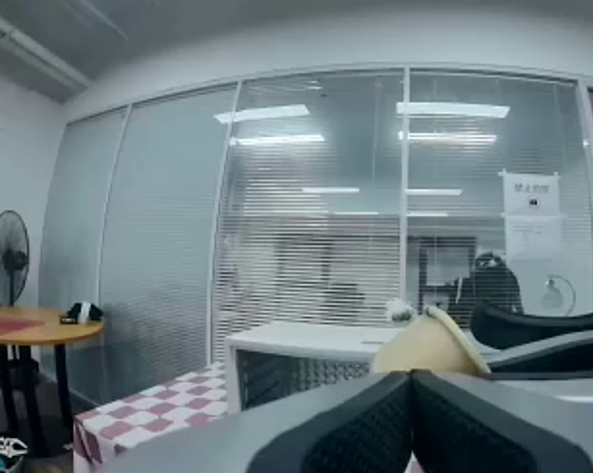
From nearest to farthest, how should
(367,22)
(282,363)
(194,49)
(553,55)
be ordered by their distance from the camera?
(282,363) → (553,55) → (367,22) → (194,49)

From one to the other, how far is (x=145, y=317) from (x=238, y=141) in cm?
127.8

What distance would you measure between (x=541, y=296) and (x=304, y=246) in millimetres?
1244

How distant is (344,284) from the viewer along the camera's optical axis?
4.786 feet

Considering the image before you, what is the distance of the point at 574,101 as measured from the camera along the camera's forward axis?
102.9 centimetres

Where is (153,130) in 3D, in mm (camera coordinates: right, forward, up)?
(-1088, 2145, 752)

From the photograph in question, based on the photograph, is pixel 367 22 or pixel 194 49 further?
pixel 194 49

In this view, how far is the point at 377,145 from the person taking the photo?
4.801 ft

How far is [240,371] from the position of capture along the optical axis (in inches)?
27.09

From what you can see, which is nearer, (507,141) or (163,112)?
(507,141)

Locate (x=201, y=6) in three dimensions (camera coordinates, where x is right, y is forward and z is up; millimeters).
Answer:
(-951, 2212, 1915)

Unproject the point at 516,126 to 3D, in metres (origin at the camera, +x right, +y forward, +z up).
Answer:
(1.118, 1.167, 0.596)

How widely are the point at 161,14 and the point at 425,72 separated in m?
2.57

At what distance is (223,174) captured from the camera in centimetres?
181.0

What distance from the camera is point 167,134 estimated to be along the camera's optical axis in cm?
207.9

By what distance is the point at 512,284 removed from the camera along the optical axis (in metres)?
1.11

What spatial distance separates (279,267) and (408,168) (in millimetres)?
860

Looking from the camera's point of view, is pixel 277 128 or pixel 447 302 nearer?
pixel 447 302

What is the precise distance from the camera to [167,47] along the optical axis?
227.7 cm

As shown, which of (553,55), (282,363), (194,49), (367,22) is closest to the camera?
(282,363)

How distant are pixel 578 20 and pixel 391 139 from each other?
1.58 metres

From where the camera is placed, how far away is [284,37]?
180.4 centimetres

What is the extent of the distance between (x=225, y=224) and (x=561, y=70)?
2201 millimetres
